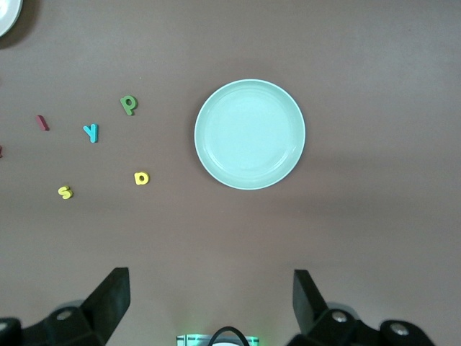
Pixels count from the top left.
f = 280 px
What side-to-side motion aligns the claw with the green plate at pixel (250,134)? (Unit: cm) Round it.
5cm right
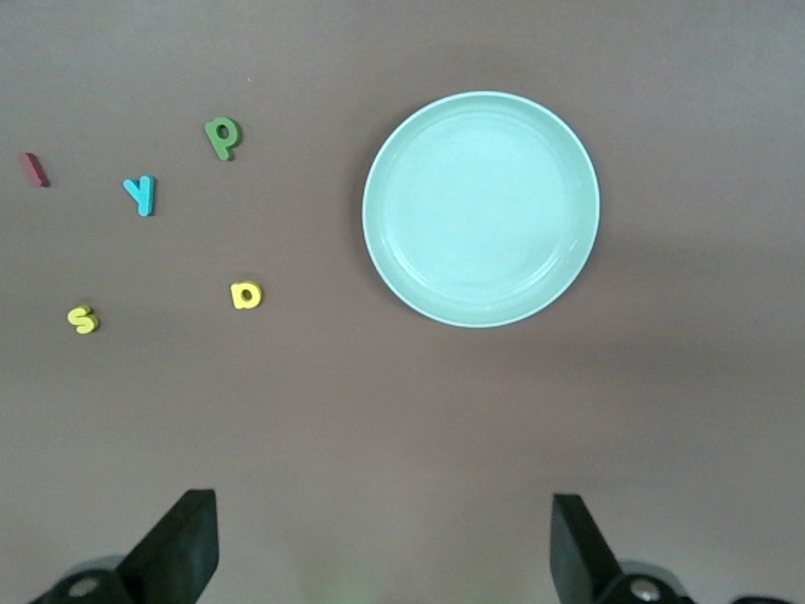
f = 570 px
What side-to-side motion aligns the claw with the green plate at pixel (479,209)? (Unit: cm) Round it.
6cm right
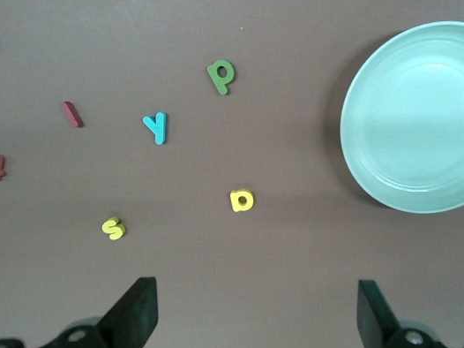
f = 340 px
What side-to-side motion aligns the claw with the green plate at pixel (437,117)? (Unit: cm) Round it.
18cm right
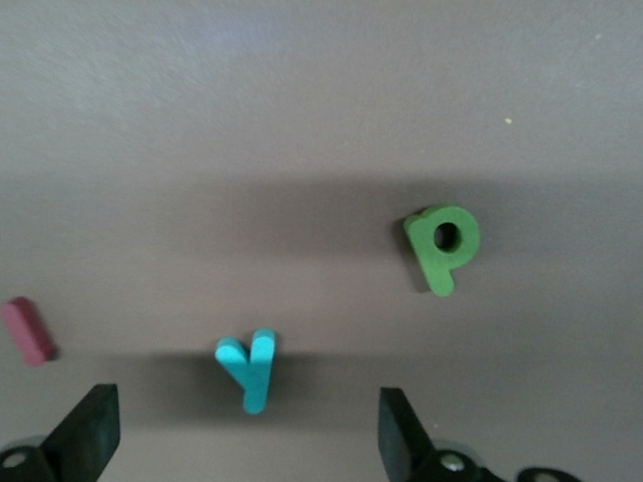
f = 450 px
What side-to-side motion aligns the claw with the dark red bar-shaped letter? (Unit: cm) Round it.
9cm left
